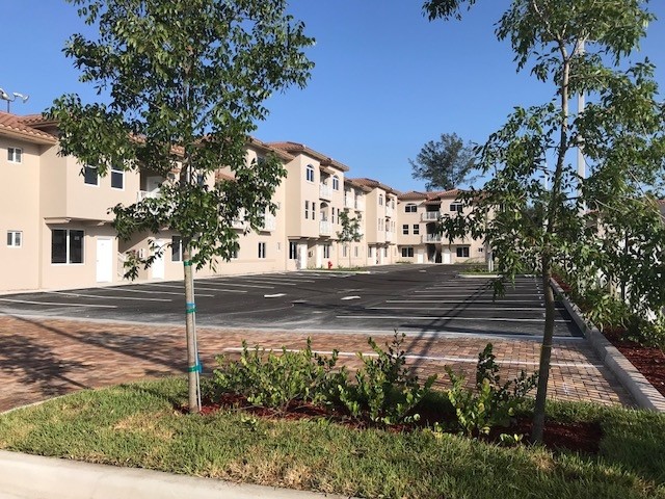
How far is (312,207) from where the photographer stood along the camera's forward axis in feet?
145

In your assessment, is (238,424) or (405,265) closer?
(238,424)

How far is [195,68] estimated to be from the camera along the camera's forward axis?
16.6ft

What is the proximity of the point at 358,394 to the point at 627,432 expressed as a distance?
2.24m

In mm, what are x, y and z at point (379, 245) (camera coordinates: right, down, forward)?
(5754, -443, 66938)

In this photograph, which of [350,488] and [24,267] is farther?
[24,267]

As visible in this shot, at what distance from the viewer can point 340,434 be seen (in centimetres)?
448

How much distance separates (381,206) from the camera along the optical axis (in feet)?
213

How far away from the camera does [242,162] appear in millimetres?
5059

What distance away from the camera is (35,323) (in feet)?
41.9

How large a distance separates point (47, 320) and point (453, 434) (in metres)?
11.8

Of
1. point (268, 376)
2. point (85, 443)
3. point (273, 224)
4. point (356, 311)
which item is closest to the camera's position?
point (85, 443)

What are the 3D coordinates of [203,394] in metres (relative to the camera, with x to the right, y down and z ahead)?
(-1.36, 1.52, 5.78)

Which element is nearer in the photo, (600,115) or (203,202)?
(600,115)

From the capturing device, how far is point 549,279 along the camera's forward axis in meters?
4.05

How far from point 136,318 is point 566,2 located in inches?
482

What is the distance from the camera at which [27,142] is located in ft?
70.7

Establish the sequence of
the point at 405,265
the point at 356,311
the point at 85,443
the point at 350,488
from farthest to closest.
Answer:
1. the point at 405,265
2. the point at 356,311
3. the point at 85,443
4. the point at 350,488

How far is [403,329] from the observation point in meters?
11.8

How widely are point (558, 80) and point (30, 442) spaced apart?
5176mm

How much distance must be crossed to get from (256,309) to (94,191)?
11619mm

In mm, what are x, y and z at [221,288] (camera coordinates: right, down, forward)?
(-4829, 1700, 24000)

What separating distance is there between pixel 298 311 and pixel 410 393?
1085 centimetres
